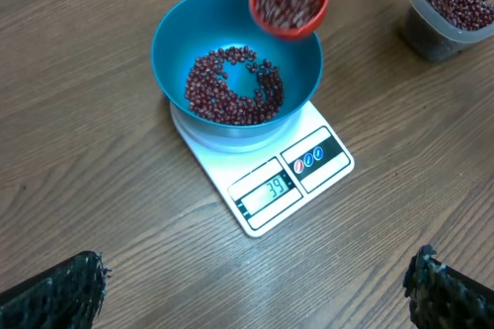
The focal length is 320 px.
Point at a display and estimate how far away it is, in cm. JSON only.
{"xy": [273, 189], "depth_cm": 35.2}
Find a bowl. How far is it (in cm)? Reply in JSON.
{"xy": [206, 24], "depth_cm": 35.8}
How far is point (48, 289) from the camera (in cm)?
7.3
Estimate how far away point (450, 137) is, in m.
0.420
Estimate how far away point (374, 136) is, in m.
0.409
